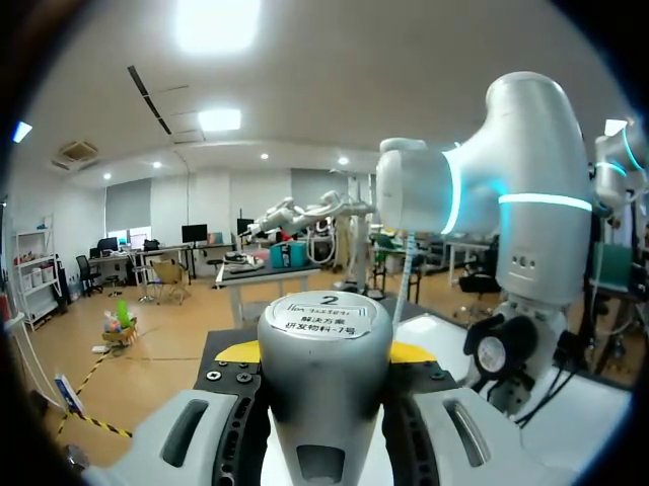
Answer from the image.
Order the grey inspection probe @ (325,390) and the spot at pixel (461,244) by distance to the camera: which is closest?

grey inspection probe @ (325,390)

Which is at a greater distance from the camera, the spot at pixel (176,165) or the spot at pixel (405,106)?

spot at pixel (176,165)

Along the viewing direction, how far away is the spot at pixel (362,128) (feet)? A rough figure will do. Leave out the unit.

10

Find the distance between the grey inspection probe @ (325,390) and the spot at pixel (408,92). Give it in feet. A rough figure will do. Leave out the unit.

9

